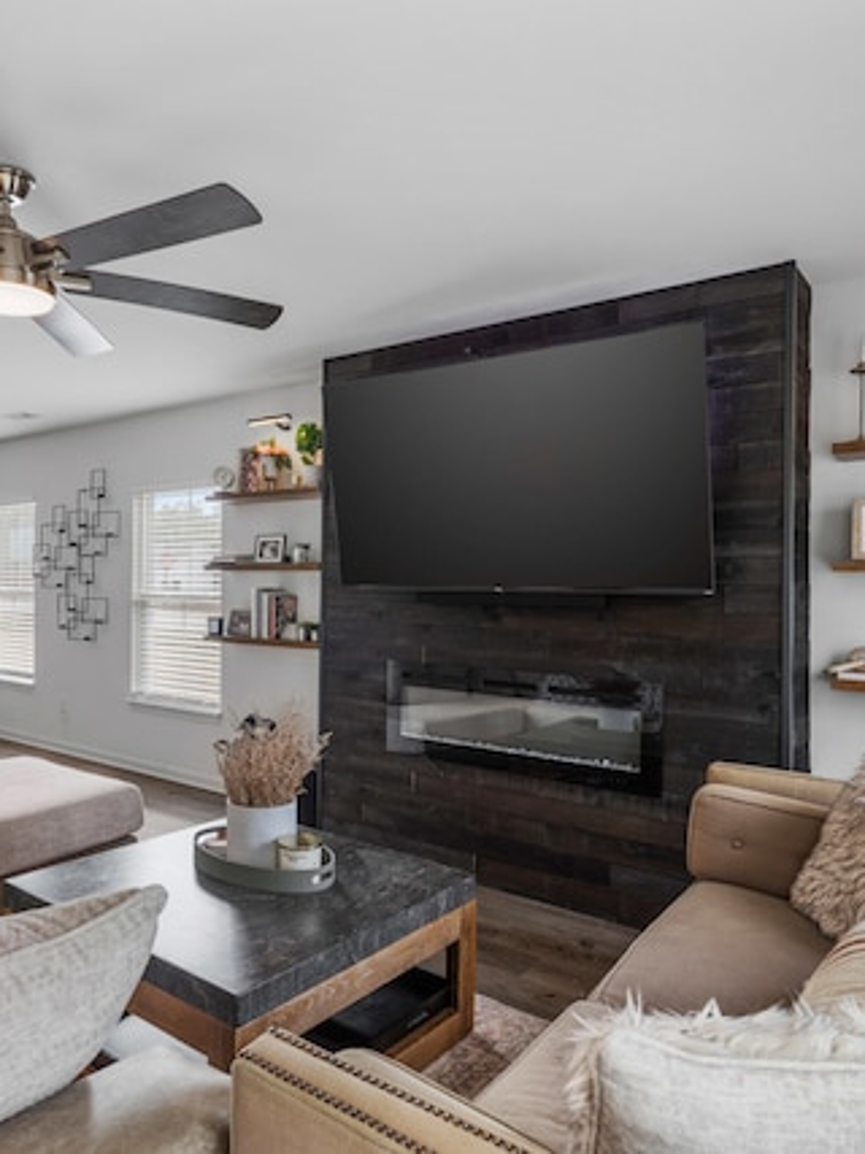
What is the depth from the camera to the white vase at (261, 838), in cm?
223.8
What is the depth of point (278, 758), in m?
2.238
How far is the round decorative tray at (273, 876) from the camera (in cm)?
219.5
